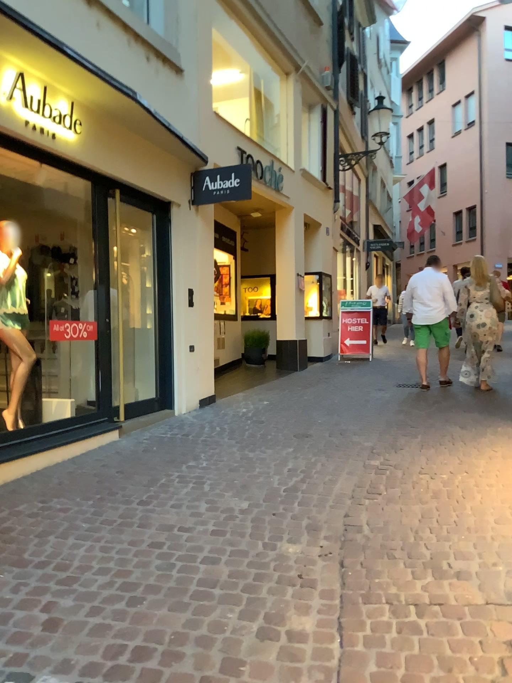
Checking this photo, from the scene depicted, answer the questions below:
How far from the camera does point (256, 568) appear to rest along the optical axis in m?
2.68

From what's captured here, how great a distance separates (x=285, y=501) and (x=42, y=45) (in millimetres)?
3329

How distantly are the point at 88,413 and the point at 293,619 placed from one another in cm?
319

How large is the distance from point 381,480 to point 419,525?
0.77 meters

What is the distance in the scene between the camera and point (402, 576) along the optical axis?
2.56 m

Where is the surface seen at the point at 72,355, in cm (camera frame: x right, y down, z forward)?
(-158, 18, 489)

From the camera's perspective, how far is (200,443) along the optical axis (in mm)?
4918

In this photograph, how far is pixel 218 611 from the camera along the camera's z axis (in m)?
2.33

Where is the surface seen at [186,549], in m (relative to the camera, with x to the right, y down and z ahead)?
(-0.34, 1.09, 2.86)

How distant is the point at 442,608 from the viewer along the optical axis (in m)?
2.29

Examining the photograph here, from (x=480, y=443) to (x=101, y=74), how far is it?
4.04 metres

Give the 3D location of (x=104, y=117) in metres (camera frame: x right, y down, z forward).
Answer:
(-1.28, -1.83, 4.79)

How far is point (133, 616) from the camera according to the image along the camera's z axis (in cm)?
229

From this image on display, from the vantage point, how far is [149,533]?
305cm

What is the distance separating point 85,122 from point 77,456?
2.66 meters

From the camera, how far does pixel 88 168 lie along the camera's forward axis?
183 inches

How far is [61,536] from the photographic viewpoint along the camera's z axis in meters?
3.01

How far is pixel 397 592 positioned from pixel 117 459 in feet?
8.57
